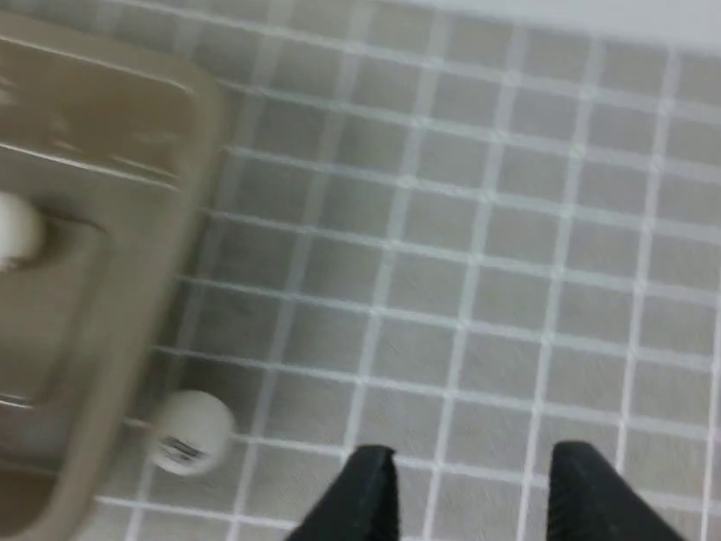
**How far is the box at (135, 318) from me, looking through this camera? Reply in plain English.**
The distance from the camera to the box at (135, 318) is 34.0 centimeters.

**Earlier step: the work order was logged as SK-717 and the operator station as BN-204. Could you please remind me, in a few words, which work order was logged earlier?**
Work order SK-717

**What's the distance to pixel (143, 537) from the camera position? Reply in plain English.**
The distance between the lens and pixel (143, 537) is 40.2 centimeters.

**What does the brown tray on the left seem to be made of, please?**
It seems to be made of plastic.

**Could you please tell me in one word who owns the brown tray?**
Unknown

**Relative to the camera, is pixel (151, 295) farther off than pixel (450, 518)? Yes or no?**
No

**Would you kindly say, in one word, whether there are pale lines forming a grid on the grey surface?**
Yes

